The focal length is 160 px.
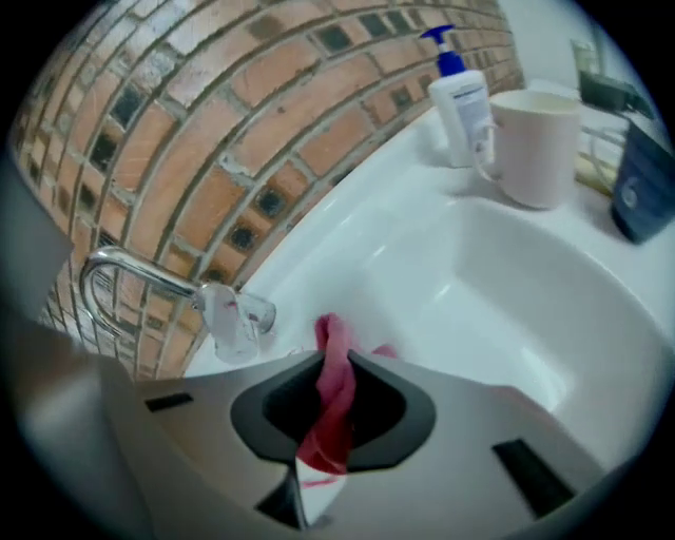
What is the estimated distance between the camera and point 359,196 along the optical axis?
0.213 meters

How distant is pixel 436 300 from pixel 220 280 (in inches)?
13.06

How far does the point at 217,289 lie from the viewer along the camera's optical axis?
0.169 metres

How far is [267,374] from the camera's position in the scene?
0.068m

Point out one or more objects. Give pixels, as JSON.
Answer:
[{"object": "mug", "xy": [532, 142]}, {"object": "soap bottle", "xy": [458, 95]}]

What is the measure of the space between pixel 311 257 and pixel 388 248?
0.348ft

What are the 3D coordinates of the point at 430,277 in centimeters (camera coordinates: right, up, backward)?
(12.4, -1.3, -19.2)

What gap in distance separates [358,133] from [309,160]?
0.271ft

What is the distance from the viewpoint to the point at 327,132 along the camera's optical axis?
173 millimetres

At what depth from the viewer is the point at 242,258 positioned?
0.223 metres

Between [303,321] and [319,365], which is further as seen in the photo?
[303,321]

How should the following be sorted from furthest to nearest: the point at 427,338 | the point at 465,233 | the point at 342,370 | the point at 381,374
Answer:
the point at 427,338 → the point at 465,233 → the point at 342,370 → the point at 381,374

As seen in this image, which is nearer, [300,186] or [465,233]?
[465,233]

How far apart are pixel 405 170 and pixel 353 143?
0.278 feet

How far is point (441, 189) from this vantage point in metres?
0.169

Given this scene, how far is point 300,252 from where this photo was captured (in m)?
0.229

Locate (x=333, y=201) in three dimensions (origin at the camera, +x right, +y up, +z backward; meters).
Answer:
(-0.004, 0.095, -0.219)

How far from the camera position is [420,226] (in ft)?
0.562
